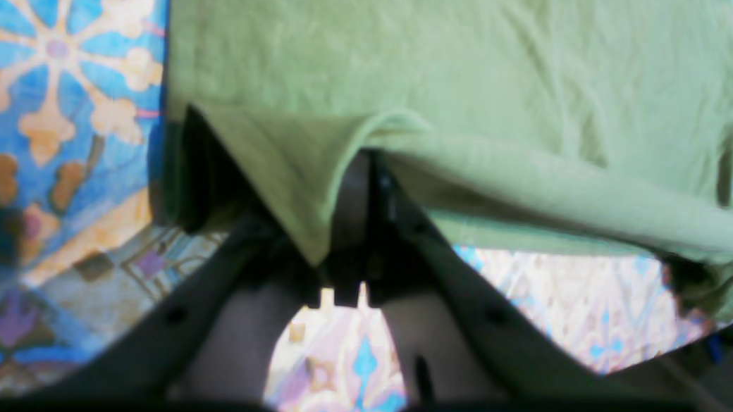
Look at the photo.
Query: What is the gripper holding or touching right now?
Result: The gripper is touching a folded-up part of the green cloth.
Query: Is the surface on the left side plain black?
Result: No, it has a blue, white and orange pattern
Query: Is the camera more than 0.2 m away from the spot @ column 27, row 76? Answer yes or no.
Result: No.
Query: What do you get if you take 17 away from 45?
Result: Taking 17 away from 45 leaves 28.
Query: Depth-wise, which is further back, the surface at column 198, row 2 or the t-shirt @ column 452, row 42?
Result: The t-shirt @ column 452, row 42.
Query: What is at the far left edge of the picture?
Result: A colourful patterned surface
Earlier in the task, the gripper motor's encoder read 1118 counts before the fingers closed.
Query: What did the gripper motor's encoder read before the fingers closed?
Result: It read 1118 counts.
